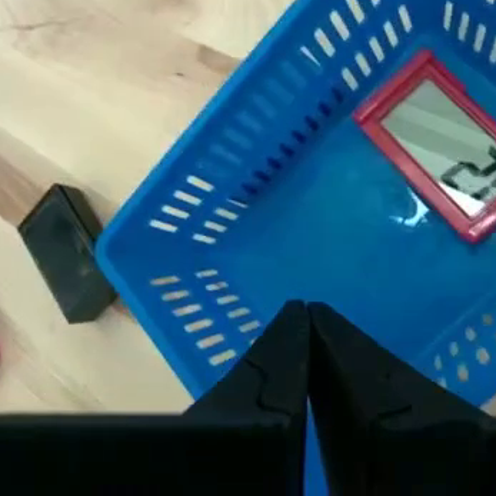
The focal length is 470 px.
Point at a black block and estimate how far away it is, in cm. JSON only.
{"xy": [69, 250], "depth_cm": 22.4}
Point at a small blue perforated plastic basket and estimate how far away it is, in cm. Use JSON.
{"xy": [406, 239], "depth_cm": 17.9}
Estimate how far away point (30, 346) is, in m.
0.26
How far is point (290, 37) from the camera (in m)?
0.14
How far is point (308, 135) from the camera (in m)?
0.19
